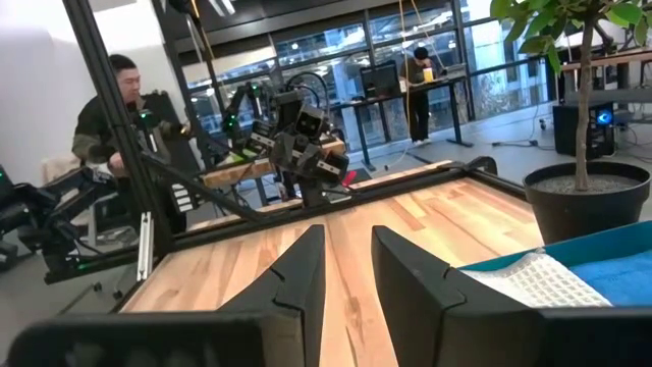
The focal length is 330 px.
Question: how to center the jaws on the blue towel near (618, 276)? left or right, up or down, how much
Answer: Right by 24.7 cm, then down by 12.1 cm

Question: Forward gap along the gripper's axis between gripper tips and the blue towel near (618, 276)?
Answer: 14.5 cm

